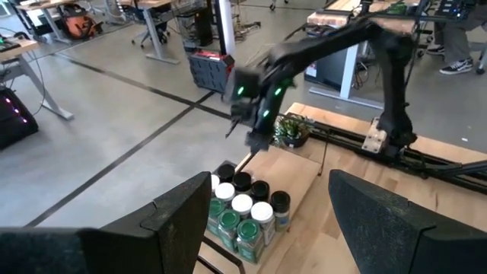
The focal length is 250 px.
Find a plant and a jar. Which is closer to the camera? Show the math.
Plant: at (291, 129), depth ~ 80.6 cm
Jar: at (251, 239), depth ~ 47.3 cm
Comparison: 47.3 < 80.6
Closer to the camera: jar
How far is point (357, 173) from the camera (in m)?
0.757
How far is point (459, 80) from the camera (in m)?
2.541
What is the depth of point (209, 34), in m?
3.778
